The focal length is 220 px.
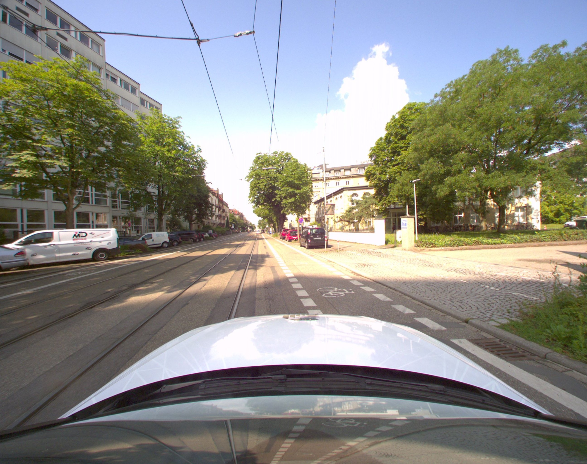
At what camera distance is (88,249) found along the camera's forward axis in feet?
42.0

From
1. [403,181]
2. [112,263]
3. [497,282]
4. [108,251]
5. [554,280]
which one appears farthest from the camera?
[403,181]

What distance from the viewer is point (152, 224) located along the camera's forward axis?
141ft

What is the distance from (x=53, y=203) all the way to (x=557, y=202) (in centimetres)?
7192

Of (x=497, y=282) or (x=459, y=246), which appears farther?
(x=459, y=246)

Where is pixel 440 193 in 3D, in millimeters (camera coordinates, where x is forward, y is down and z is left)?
(16773, -2785, -10911)

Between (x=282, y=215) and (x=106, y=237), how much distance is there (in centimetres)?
3093

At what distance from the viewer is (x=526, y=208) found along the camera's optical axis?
29.8m

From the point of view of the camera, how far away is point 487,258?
366 inches

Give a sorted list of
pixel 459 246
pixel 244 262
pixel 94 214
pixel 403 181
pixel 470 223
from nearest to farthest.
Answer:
pixel 244 262 → pixel 459 246 → pixel 403 181 → pixel 94 214 → pixel 470 223

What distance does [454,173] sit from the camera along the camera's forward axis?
16045mm

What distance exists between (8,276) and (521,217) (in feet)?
158

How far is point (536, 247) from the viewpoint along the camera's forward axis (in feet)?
41.1

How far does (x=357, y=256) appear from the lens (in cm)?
1236

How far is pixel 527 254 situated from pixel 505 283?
22.8ft

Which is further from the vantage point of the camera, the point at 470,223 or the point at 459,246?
the point at 470,223

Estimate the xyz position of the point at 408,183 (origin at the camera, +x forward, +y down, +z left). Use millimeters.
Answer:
(22000, -4627, -11129)

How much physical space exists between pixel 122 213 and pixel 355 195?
36.4 meters

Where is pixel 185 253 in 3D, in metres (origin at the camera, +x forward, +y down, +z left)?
(16.16, 1.65, 8.23)

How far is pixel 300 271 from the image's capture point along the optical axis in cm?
837

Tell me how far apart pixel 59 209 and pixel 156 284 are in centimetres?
2697

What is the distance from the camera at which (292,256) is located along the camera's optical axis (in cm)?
1277

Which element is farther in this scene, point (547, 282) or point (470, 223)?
point (470, 223)
